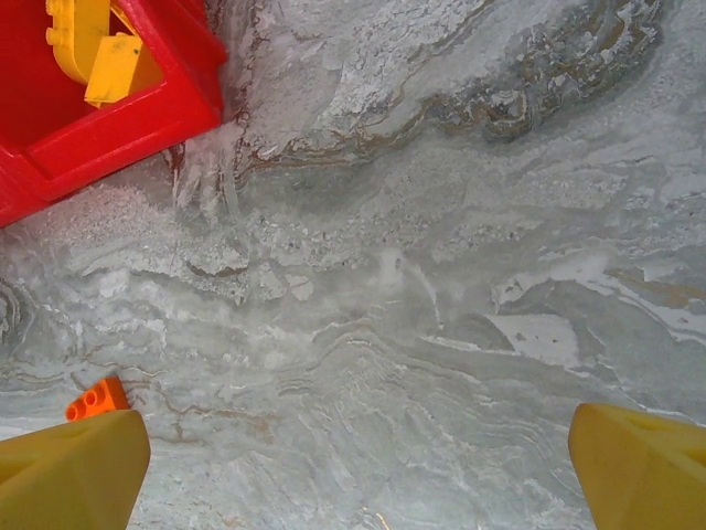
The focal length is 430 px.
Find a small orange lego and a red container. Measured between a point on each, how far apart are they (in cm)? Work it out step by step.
Small orange lego: at (104, 396), depth ~ 23.4 cm
Red container: at (62, 142), depth ~ 22.2 cm
Gap across the image ~ 13.6 cm
Depth gap = 23.4 - 22.2 = 1.2 cm
Distance = sqrt(gap across the image**2 + depth gap**2) = sqrt(13.6**2 + 1.2**2) = 13.7 cm
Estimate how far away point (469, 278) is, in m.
0.19
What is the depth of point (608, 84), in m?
0.18
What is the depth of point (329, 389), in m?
0.20
